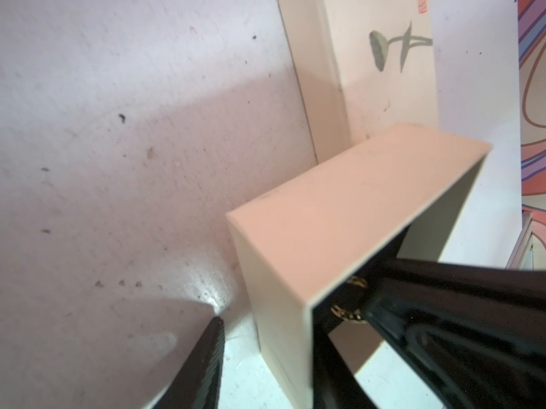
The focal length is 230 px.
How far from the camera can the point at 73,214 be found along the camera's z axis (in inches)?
2.60

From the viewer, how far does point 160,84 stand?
75 millimetres

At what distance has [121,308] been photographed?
77 millimetres

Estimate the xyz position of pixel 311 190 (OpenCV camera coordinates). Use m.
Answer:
(0.013, -0.004, 0.077)

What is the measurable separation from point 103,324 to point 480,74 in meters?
0.35

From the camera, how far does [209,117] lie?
0.281 feet

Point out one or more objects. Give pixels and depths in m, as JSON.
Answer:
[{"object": "cream box", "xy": [322, 218], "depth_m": 0.067}]

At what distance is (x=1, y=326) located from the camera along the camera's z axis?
0.06 m

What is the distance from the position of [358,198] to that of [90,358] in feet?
0.33

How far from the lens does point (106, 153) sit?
0.07 metres

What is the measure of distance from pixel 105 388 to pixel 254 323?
0.06 meters

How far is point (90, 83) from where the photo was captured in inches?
2.54

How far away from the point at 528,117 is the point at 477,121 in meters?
0.23

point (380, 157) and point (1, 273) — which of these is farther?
point (380, 157)

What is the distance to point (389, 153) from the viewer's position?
0.296 ft

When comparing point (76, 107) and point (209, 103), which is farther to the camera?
point (209, 103)

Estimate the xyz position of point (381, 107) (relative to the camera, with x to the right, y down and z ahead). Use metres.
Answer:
(0.052, -0.044, 0.113)

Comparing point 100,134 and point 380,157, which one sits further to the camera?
point 380,157
